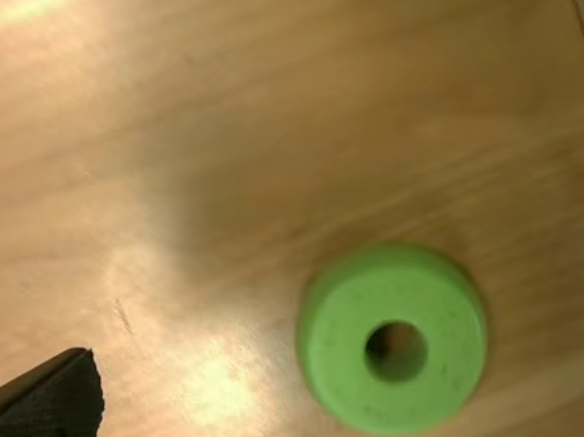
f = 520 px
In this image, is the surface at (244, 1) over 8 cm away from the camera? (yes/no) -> yes
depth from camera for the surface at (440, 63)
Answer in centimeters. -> 14.2 cm
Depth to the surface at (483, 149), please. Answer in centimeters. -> 14.6 cm
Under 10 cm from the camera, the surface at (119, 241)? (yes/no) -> no
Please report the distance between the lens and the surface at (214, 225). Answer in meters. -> 0.151 m
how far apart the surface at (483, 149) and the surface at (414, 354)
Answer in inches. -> 2.4 in
